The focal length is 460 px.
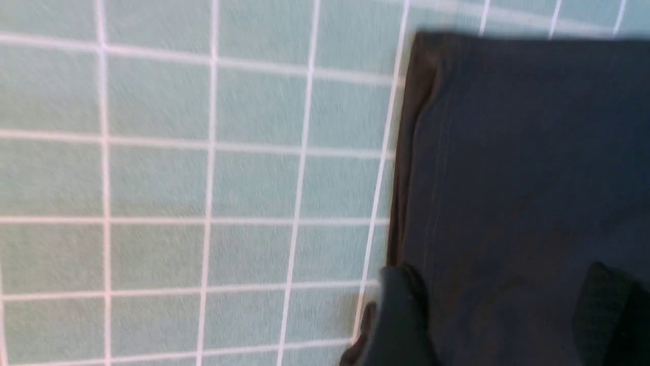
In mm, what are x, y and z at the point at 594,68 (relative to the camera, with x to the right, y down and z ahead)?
(164, -73, 281)

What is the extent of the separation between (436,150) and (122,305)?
19.0 centimetres

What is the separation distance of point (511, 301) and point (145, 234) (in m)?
0.248

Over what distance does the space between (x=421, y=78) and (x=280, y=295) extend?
0.479 ft

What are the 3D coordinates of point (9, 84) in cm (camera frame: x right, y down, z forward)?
(-13.4, -4.4, 19.4)

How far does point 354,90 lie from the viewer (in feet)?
0.797

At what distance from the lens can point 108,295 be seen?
0.236 meters

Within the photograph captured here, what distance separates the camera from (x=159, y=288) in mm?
243

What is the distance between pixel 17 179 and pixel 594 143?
326 mm

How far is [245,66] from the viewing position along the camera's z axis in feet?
0.728

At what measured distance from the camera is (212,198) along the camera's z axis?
0.237 meters

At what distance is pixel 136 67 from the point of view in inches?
8.17

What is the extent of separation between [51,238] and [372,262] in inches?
6.77

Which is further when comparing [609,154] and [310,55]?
[609,154]

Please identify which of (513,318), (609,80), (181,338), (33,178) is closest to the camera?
(33,178)

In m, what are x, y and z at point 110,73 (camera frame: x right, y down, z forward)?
(-0.096, -0.051, 0.205)

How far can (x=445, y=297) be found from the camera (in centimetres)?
30.6

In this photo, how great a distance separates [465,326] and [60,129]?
0.272 metres

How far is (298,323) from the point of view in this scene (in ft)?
0.910

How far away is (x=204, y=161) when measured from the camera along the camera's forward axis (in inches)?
9.07

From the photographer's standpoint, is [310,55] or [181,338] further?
[181,338]

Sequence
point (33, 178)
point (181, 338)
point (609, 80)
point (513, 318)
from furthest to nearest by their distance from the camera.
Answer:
point (513, 318)
point (609, 80)
point (181, 338)
point (33, 178)

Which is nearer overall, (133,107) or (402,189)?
(133,107)
